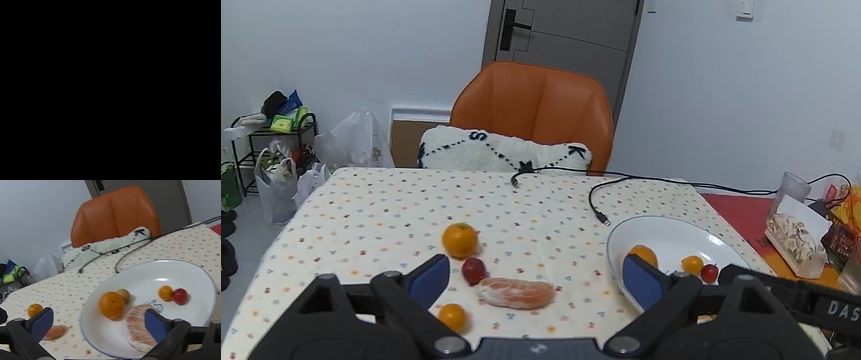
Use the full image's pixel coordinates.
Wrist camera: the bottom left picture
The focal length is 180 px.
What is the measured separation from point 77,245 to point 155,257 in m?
0.565

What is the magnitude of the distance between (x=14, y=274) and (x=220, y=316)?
191.0 cm

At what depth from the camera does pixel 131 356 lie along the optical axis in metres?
0.180

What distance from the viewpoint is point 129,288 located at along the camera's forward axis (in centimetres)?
32.5

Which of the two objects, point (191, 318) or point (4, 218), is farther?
point (4, 218)

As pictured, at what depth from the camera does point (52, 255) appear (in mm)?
1637

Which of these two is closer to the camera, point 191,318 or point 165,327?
point 165,327

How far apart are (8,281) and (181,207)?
1.953 metres

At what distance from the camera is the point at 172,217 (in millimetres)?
1643

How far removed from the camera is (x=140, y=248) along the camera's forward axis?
19.49 inches

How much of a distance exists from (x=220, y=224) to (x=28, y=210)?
5.551 ft

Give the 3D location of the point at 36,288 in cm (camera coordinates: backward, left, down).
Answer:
(-53.1, 23.5, 5.9)

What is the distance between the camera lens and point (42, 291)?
1.605 ft

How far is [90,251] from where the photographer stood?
0.822m

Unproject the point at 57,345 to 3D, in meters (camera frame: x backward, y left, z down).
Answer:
(-0.279, 0.090, 0.130)

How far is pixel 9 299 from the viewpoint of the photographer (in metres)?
0.537

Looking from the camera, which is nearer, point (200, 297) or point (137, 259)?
point (200, 297)
